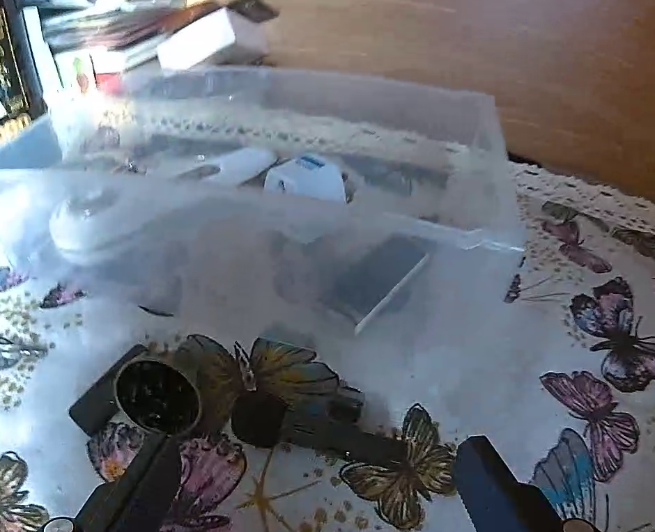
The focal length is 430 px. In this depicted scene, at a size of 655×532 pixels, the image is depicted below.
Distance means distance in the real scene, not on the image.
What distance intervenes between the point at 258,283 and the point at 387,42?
0.926 ft

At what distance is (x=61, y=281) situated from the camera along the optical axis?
0.656ft

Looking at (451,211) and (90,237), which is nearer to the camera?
(90,237)

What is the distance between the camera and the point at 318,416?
5.47 inches

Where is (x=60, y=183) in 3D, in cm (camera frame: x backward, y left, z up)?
(-14.6, 10.5, 3.7)

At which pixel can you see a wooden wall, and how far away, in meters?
(606, 47), 0.270 meters

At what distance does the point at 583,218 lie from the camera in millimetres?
267

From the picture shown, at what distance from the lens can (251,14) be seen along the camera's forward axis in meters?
0.332

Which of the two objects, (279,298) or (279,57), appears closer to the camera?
(279,298)

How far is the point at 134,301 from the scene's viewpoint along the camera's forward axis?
0.619 ft

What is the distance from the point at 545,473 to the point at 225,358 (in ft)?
0.436

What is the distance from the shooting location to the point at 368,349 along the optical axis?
0.171 meters

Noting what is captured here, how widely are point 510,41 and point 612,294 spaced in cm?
22.4

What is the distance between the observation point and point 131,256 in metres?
0.168

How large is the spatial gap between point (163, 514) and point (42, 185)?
0.139 meters

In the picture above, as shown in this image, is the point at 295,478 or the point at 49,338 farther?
the point at 49,338

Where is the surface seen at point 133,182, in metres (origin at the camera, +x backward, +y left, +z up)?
(-0.137, 0.066, 0.031)

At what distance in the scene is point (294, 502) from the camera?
0.406 feet
